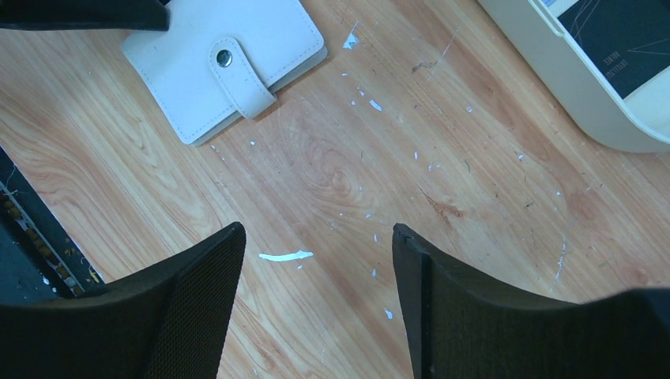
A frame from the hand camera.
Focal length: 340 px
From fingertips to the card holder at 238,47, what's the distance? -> About 11.7 centimeters.
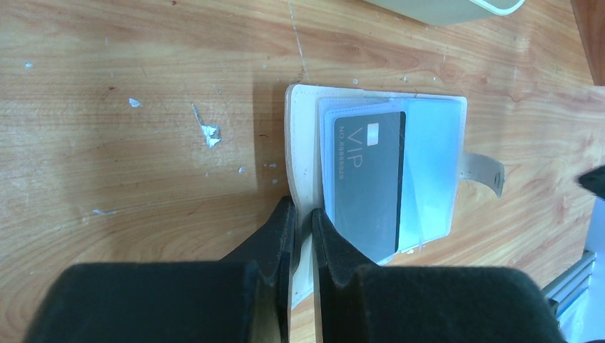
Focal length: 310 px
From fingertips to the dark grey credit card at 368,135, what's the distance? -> About 5.1 centimeters.
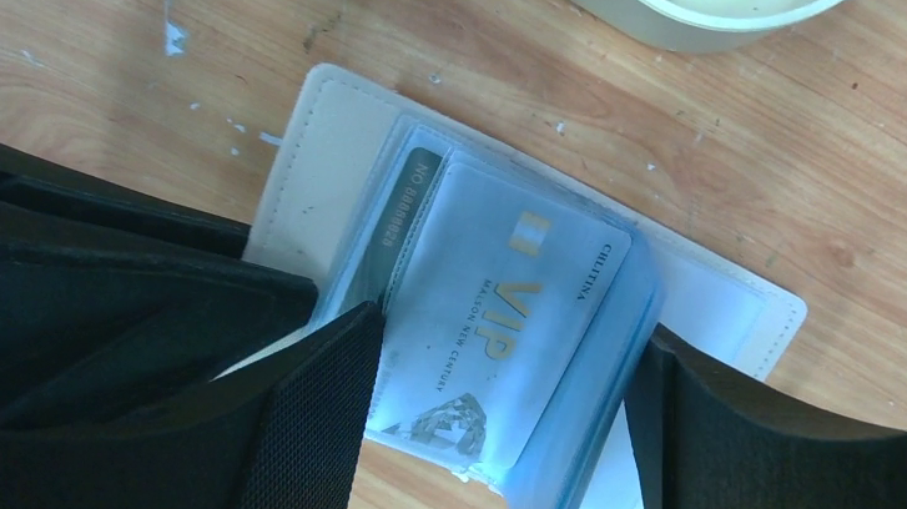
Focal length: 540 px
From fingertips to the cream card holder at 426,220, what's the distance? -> About 3.5 centimeters.
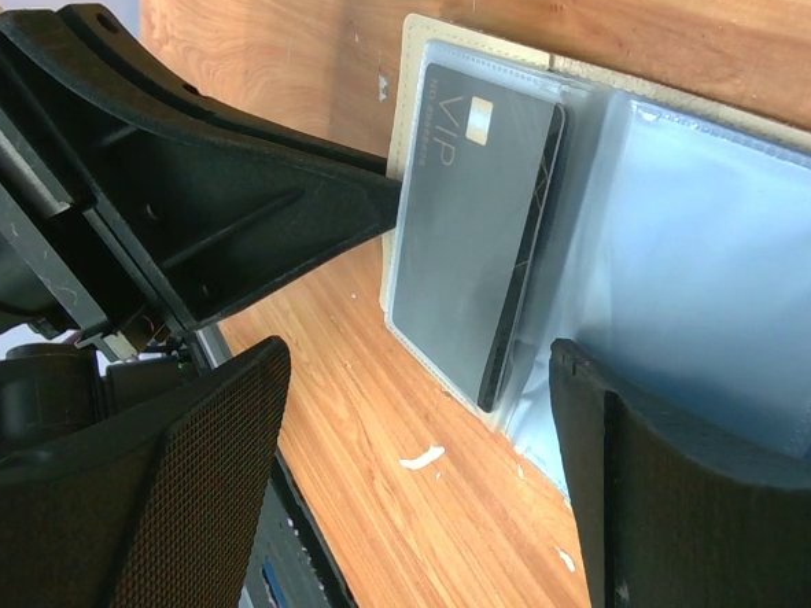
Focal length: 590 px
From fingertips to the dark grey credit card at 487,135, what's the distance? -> About 5.7 centimeters.
